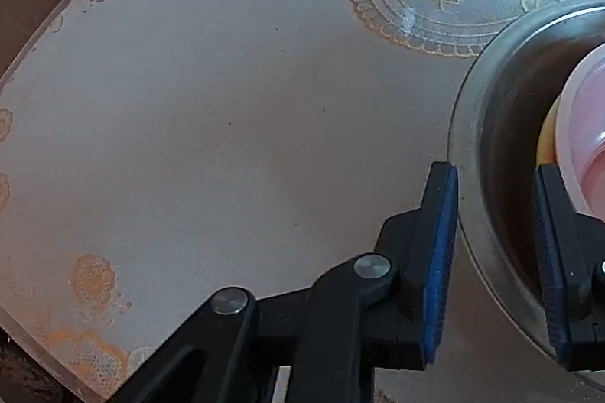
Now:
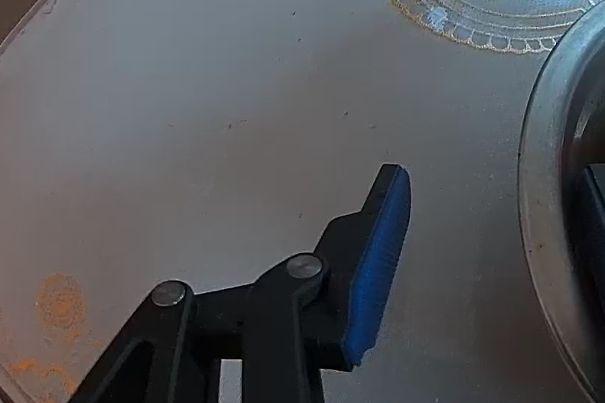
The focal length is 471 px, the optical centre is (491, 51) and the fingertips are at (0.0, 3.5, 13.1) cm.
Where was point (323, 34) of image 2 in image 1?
[301, 45]
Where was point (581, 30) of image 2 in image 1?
[499, 42]
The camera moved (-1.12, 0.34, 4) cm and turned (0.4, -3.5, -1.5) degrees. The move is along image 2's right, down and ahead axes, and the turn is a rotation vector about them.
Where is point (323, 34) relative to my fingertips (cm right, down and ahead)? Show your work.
In image 1: (301, 45)
Lens distortion: too large to triangulate
Depth by eye ≈ 19.3 cm
Right of the camera ≈ -7.2 cm
Down from the camera ≈ -0.7 cm
Offset = (right, down, depth) − fingertips = (-7.2, -0.7, 19.3) − (0.0, 3.5, 13.1) = (-7.2, -4.2, 6.2) cm
Between the fingers? no
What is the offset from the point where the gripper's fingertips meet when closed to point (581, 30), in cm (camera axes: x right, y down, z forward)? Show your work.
In image 1: (499, 42)
Lens distortion: small
With the camera's turn undone = (499, 42) rotated by (-0.4, 3.5, 1.5) degrees = (528, 46)
Disparity in x = 528 − 581 = -53 px
Pixels from centre = 528 − 491 = 37 px
Depth = (focal length × move right − pixels from centre × move ahead) ÷ disparity = (471 × (-1.12) − 37 × 4) ÷ (-53) = (-527.52 − 148) ÷ (-53) = -675.52 ÷ (-53) = 12.7 cm
Right of the camera = (x − centre x) × depth ÷ focal length = (581 − 491) × 12.7 ÷ 471 = 2.4 cm
Down from the camera = (y − centre y) × depth ÷ focal length = (30 − 51) × 12.7 ÷ 471 = -0.6 cm
Offset = (right, down, depth) − fingertips = (2.4, -0.6, 12.7) − (0.0, 3.5, 13.1) = (2.4, -4.1, -0.4) cm
Between the fingers? no
